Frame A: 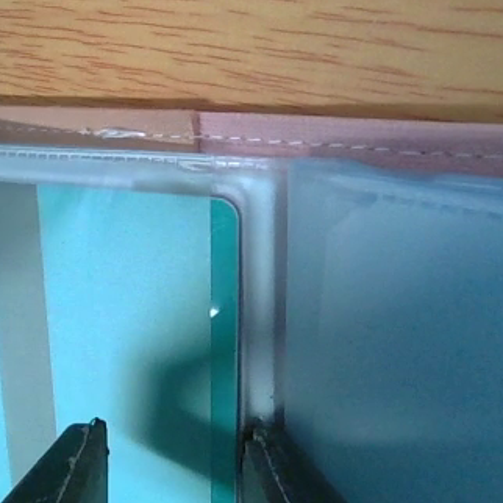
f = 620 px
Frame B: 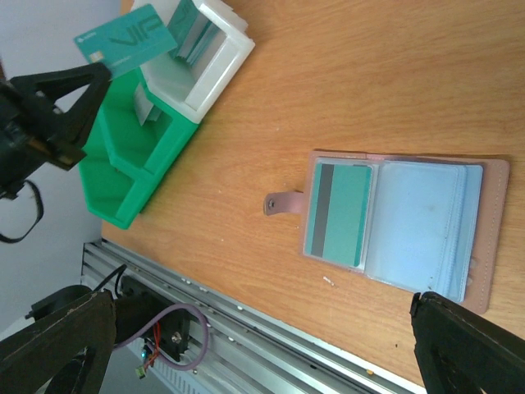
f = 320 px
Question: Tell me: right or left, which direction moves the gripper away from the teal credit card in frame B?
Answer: right

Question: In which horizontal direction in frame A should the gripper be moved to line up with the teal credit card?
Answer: left

